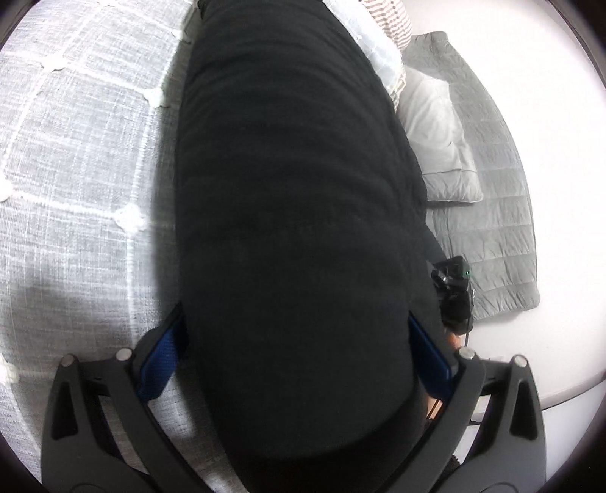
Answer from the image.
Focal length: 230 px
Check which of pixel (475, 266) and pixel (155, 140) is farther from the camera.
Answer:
Pixel (475, 266).
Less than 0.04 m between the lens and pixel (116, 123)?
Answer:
No.
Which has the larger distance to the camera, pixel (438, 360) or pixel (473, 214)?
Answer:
Pixel (473, 214).
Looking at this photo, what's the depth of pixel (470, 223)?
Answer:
0.796 m.
